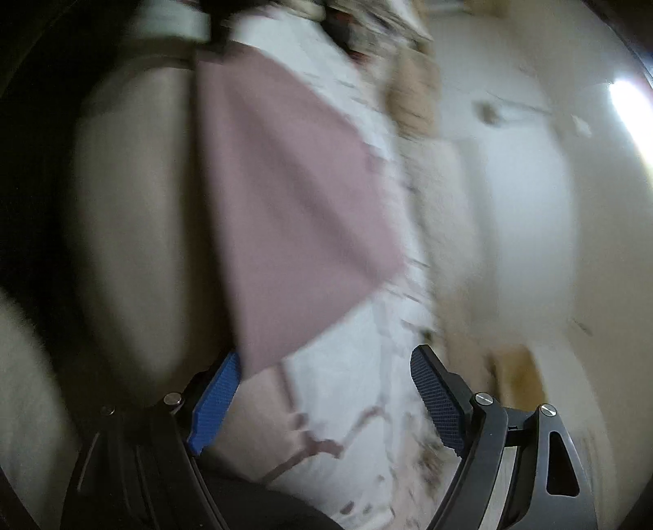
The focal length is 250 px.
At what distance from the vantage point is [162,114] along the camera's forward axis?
0.265 ft

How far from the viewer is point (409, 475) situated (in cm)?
38.3

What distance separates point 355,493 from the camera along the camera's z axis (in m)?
0.187

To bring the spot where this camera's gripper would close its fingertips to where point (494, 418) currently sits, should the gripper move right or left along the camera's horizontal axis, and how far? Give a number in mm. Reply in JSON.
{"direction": "right", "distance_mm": 50}

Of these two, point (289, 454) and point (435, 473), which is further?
point (435, 473)

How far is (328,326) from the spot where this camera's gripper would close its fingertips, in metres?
0.059

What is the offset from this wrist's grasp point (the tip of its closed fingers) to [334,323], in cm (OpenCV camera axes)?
(0.4, -0.2, 7.0)

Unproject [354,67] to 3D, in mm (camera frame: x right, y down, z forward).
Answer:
(69, -570, 497)

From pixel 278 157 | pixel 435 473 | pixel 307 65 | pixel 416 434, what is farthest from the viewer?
pixel 435 473

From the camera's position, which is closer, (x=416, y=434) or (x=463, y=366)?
(x=416, y=434)

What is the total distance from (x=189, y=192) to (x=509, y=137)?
1.549 metres

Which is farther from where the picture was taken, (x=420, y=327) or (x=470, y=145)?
(x=470, y=145)

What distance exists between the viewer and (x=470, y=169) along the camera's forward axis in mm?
1129

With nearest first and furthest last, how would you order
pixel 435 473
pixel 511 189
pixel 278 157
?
1. pixel 278 157
2. pixel 435 473
3. pixel 511 189

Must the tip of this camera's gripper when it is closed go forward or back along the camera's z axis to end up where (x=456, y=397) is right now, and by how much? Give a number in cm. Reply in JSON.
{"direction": "back", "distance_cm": 5.8}

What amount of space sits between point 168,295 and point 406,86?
1002 mm

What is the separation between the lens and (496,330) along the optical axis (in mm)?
1408

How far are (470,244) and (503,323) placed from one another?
79.0cm

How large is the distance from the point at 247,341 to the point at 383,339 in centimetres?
22.7

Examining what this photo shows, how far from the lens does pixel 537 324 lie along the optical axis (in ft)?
4.136

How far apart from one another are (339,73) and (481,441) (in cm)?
52.6

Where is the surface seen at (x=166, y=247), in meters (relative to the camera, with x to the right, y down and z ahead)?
(-0.067, -0.013, 0.089)

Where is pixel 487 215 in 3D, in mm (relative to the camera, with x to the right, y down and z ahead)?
(899, -358, 1187)

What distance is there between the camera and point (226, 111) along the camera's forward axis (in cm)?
11.0

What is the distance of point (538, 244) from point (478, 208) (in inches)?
17.85

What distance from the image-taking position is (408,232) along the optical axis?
628mm

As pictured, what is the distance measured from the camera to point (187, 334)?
9.3 centimetres
